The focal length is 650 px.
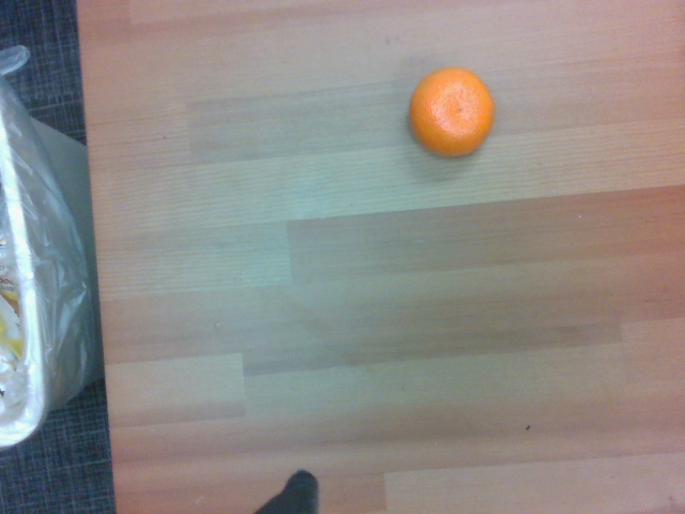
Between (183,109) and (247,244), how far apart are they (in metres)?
0.100

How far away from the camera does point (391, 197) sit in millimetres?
425

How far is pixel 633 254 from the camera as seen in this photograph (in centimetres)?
41.8

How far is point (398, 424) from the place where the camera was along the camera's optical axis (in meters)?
0.418

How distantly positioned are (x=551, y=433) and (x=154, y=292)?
0.271m

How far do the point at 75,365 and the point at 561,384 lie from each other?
39.9 centimetres

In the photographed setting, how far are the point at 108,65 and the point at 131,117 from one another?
3.8 centimetres

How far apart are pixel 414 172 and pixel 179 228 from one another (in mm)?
159

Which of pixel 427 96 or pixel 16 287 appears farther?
pixel 16 287

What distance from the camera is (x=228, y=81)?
43.3cm

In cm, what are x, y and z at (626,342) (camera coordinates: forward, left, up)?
(41.6, -17.9, -5.8)

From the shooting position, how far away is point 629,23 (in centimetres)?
42.5

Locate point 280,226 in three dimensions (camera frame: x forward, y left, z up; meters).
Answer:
(0.427, 0.042, 0.016)

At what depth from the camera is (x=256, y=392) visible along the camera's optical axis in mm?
423

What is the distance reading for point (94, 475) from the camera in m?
1.069

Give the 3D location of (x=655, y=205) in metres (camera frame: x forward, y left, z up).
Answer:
(0.419, -0.199, 0.029)

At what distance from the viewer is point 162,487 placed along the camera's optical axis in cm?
42.1

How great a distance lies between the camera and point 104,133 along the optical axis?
17.10 inches

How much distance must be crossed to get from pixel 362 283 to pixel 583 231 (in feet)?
0.479
